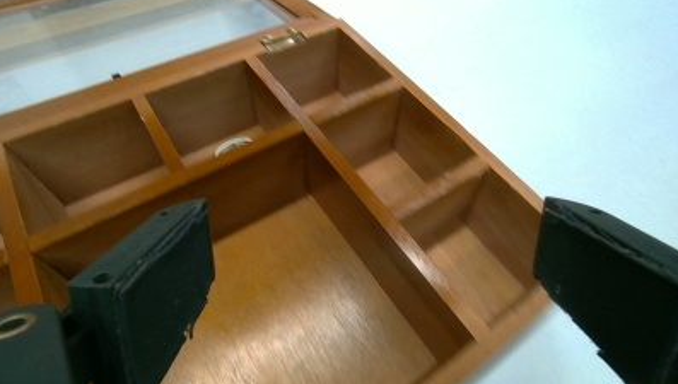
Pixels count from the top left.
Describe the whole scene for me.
A brown box divided into several compartments sits on a pale surface, with its clear-panelled lid open at the upper left. Most of the compartments in view look empty, though a small pale curved object shows in one of them. Two dark gripper fingers reach in from the left and right edges.
The spot at pixel (151, 86) and the brass hinge at pixel (282, 41): distance in centimeters?
7.8 cm
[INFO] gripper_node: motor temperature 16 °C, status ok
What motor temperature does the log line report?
The log line reports a motor temperature of 16 °C.
Of the two, the spot at pixel (610, 285) and the spot at pixel (397, 130), which one is farther back?
the spot at pixel (397, 130)
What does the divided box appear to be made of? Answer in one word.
Wood
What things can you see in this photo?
There is a wooden box with compartments, a lid with a clear panel, a metal hinge, a small pale curved object and dark gripper fingers, all over a pale surface.
